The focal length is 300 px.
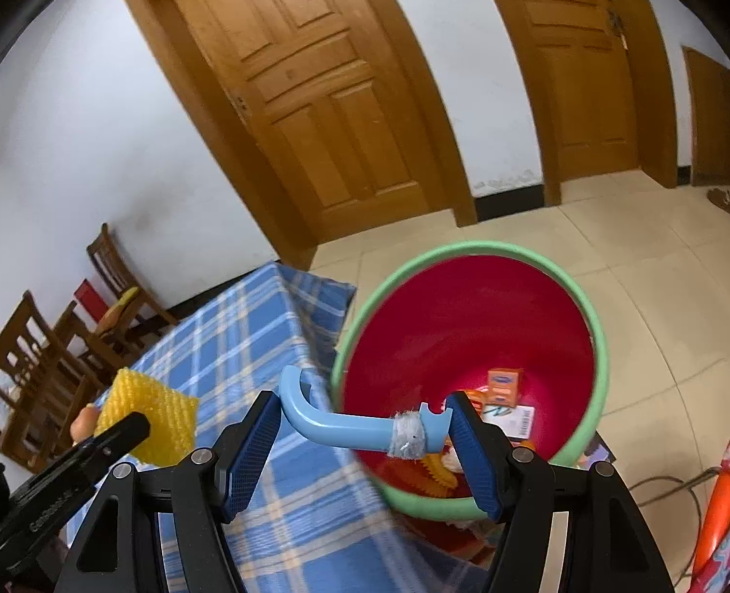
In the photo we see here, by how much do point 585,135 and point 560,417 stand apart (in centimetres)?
150.7

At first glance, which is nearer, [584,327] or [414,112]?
[584,327]

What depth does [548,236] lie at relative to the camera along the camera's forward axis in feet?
3.36

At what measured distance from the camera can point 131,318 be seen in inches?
54.44

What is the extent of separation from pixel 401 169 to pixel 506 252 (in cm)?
123.8

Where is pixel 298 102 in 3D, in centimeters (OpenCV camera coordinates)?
(-30.7, -91.2, 115.5)

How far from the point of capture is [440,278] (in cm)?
30.7

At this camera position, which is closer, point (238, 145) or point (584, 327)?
point (584, 327)

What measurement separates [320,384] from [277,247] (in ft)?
4.32

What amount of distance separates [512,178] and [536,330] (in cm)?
107.9

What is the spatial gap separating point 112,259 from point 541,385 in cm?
207.0

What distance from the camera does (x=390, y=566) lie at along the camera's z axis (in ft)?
0.36

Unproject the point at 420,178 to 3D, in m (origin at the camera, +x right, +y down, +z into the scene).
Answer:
(0.271, -0.579, 1.370)

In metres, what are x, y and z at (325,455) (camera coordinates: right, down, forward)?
(-0.027, 0.106, 0.179)

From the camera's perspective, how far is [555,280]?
0.712 feet

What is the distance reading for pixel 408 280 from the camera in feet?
1.01

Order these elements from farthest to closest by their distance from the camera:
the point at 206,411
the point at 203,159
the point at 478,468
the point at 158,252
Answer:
the point at 158,252 > the point at 203,159 > the point at 206,411 > the point at 478,468

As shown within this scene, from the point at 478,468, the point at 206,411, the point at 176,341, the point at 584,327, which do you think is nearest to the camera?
the point at 478,468

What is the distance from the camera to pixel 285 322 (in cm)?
31.2

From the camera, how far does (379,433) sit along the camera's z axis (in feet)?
0.32

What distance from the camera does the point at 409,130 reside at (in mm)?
1212

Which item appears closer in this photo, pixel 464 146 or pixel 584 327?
pixel 584 327

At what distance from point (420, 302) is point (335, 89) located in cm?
124.0
